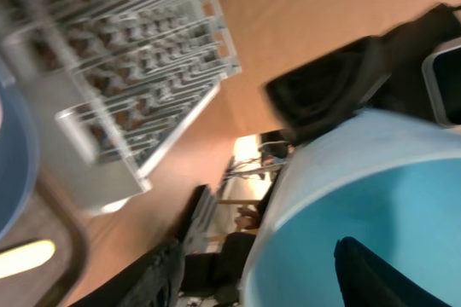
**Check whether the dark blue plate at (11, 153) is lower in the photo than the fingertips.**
No.

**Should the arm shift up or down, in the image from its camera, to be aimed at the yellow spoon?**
Down in the wrist-cam view.

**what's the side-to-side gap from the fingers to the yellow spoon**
It's 0.218 meters to the left.

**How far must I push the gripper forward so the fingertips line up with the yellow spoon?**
0.115 meters along the approach axis.

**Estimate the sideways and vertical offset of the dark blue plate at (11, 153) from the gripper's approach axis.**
It's 0.210 meters to the left and 0.031 meters down.

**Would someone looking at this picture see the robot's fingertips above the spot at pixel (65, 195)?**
No.

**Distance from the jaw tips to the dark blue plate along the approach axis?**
I'd say 0.140 meters.

